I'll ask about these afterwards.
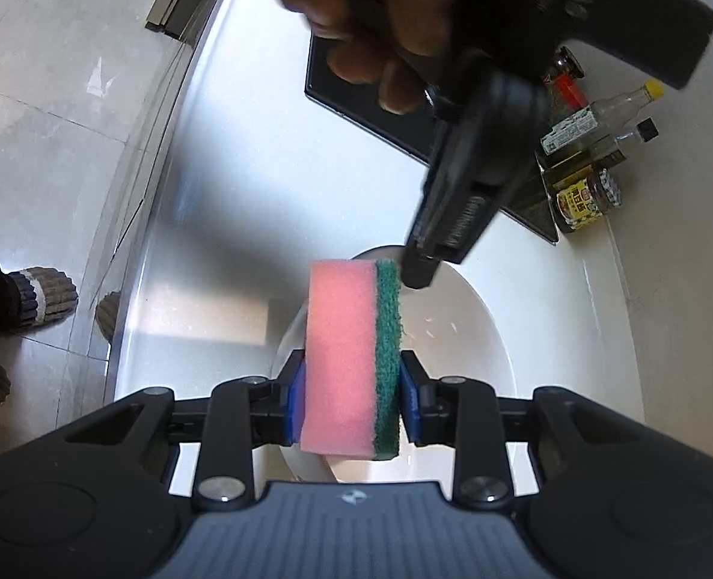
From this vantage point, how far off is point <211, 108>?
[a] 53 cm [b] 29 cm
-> [b]
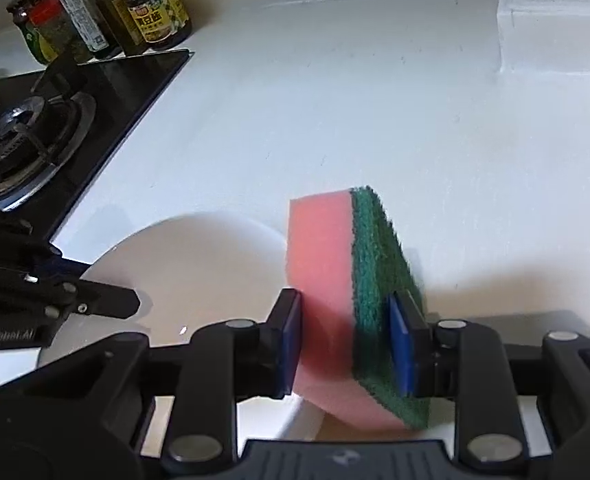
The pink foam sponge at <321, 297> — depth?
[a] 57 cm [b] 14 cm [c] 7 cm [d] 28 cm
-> [b]
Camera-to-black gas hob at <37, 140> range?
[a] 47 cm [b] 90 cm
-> [a]
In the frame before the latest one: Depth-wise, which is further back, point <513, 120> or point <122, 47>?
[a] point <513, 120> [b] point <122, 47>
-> [b]
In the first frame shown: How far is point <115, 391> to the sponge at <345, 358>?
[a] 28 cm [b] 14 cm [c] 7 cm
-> [b]
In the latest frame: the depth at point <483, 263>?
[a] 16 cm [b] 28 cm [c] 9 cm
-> [b]
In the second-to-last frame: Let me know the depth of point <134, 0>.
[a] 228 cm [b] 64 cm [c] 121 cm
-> [c]
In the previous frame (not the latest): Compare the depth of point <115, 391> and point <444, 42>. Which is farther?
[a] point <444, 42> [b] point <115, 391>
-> [b]
